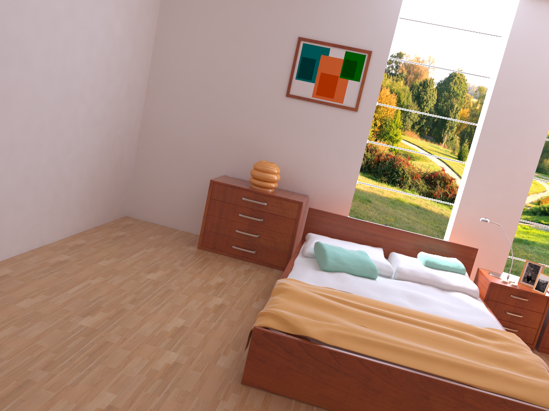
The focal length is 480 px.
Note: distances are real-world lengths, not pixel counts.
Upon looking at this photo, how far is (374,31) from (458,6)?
2432 mm

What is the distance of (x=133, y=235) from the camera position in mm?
4108

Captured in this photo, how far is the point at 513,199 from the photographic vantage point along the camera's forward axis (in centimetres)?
402

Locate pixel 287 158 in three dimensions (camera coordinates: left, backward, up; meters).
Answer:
(-0.12, -4.30, 0.43)

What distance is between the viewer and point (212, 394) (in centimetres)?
214

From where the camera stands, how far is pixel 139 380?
6.96 ft

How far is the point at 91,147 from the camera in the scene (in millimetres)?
3749

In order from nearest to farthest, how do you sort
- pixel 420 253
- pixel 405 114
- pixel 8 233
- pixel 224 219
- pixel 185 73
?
1. pixel 8 233
2. pixel 420 253
3. pixel 224 219
4. pixel 185 73
5. pixel 405 114

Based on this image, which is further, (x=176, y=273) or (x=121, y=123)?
(x=121, y=123)

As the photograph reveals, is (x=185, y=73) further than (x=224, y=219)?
Yes

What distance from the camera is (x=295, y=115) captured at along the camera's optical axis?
13.9 feet

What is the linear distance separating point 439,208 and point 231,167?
122 inches

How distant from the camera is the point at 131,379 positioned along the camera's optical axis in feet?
6.93

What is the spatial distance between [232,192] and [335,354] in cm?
211

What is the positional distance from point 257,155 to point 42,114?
1.85 metres

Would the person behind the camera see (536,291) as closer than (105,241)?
Yes

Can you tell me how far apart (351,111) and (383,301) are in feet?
6.14

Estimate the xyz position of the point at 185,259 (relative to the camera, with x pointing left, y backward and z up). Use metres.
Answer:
(0.71, -3.79, -0.43)

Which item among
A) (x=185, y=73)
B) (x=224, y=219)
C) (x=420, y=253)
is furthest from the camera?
(x=185, y=73)

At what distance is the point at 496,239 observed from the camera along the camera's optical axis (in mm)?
4093

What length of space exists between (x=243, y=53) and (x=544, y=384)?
3346 millimetres

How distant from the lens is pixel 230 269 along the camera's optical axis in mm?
3787

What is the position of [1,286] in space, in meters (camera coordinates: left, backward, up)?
(1.55, -2.70, -0.46)
